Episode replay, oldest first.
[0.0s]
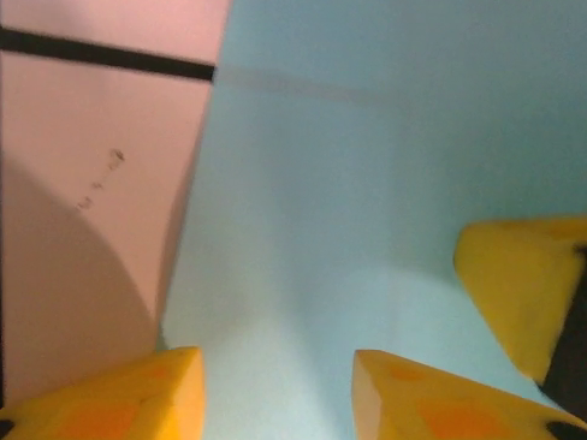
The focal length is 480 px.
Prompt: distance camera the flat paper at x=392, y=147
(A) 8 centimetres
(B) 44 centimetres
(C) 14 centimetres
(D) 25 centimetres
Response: C

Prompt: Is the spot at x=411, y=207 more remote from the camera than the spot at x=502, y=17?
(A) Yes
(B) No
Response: B

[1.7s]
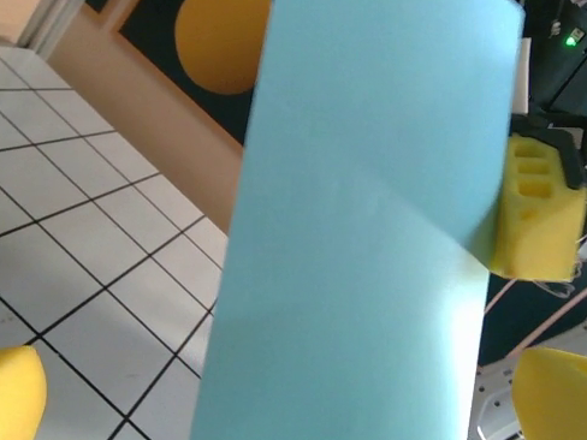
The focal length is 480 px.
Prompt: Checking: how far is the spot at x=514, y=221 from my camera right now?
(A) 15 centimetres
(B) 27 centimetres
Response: A

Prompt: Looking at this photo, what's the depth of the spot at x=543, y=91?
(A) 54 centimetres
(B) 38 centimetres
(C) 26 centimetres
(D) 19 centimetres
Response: C

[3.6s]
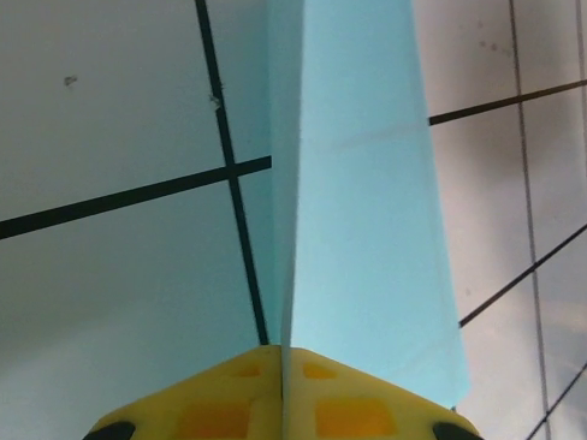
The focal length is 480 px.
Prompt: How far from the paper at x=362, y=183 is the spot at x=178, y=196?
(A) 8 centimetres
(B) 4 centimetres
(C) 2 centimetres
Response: A

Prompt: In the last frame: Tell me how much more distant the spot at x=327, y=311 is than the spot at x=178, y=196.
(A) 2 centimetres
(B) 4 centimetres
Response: B

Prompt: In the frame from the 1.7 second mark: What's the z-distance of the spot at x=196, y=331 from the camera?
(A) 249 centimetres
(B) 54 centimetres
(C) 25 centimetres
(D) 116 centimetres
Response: B

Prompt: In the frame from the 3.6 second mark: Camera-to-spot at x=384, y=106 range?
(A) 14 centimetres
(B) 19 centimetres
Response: B

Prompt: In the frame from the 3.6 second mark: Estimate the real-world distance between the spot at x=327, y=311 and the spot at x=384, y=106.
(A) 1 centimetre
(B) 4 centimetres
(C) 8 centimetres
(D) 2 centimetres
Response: C

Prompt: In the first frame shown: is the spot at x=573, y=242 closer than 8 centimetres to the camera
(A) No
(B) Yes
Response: A

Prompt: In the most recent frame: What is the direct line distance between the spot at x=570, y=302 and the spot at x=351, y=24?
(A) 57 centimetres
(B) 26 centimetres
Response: B

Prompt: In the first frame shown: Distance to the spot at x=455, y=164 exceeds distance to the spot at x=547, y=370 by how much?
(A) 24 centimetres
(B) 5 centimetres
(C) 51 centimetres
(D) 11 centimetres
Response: B

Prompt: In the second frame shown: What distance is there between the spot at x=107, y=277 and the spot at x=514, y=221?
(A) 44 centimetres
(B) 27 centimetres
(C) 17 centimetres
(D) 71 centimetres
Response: A

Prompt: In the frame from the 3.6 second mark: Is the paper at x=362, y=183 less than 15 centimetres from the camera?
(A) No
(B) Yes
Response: A

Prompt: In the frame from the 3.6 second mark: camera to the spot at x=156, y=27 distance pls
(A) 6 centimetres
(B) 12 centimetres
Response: B

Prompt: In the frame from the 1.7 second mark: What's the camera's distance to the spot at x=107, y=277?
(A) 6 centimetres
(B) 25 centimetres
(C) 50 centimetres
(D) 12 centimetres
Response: C

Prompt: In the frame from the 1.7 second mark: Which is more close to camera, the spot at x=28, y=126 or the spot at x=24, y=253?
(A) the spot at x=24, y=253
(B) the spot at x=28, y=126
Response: A

